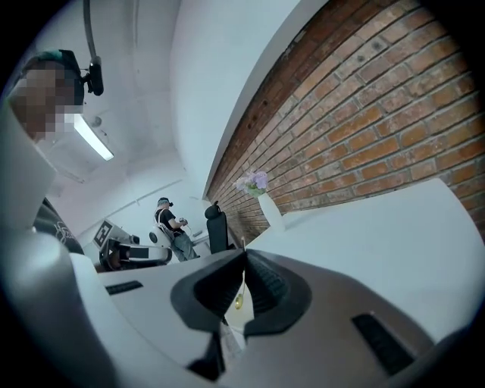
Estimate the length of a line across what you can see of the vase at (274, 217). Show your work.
Real size: about 20.8 cm
Edges: (262, 194), (281, 231)
Size in the image = sqrt((281 - 262)^2 + (231 - 194)^2) = 42 px
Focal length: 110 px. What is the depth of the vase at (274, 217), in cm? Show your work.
Depth = focal length * real size / size in the image = 110 * 20.8 / 42 = 54.5 cm
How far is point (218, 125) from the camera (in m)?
0.717
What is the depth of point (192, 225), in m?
2.578
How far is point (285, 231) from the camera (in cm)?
53.9
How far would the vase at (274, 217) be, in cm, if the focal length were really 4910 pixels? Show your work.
Depth = focal length * real size / size in the image = 4910 * 20.8 / 42 = 2431.6 cm
